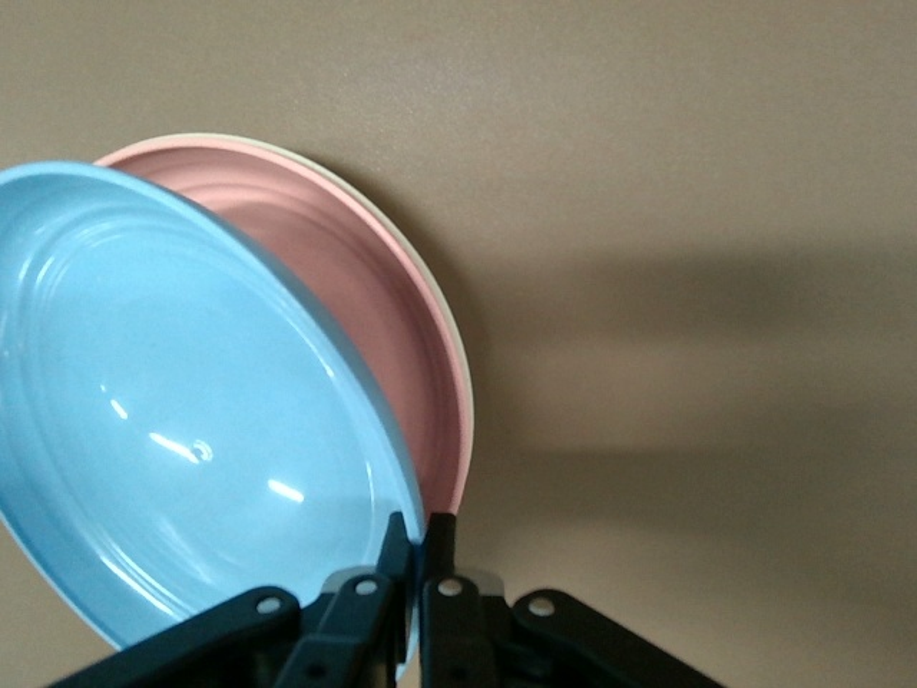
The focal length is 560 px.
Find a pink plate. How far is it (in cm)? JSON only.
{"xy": [333, 237], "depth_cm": 20.9}
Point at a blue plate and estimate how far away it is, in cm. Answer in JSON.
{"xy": [202, 447], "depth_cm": 19.8}
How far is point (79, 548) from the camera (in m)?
0.218
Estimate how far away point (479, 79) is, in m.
0.197
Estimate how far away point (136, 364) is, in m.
0.191
